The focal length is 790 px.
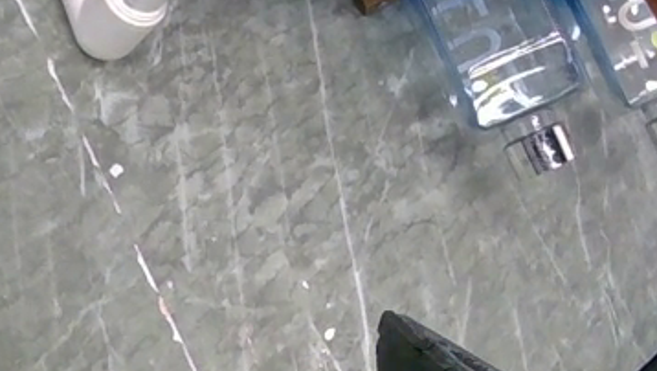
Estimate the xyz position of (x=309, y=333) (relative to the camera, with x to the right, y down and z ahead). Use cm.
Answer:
(-1.1, 7.7, 41.6)

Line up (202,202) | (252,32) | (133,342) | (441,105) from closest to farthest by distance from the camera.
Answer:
(133,342)
(202,202)
(252,32)
(441,105)

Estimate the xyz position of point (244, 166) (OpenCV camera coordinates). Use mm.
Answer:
(-46, -10, 425)

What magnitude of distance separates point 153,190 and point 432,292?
0.612ft

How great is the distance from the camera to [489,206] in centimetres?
54.2

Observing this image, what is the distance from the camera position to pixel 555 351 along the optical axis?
536 mm

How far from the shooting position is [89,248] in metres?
0.350

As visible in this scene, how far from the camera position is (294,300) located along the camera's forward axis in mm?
416

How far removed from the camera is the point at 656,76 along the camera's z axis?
548 mm

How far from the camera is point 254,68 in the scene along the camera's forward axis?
452mm

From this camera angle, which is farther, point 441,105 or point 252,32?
point 441,105

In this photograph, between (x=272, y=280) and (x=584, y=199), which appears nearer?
(x=272, y=280)

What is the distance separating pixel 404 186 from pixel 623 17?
0.597 feet

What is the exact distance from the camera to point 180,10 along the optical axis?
0.433m

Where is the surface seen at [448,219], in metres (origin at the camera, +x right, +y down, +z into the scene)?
(0.071, 0.022, 0.514)

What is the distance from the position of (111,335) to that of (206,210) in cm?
8.6

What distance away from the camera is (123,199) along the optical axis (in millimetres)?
371

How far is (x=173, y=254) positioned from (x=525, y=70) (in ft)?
0.692

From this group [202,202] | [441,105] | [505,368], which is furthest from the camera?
[441,105]

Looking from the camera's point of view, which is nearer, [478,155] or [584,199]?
[478,155]

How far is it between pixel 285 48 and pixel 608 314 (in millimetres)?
297

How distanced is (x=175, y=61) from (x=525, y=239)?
27.0 centimetres

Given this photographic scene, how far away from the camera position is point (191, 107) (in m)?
0.415
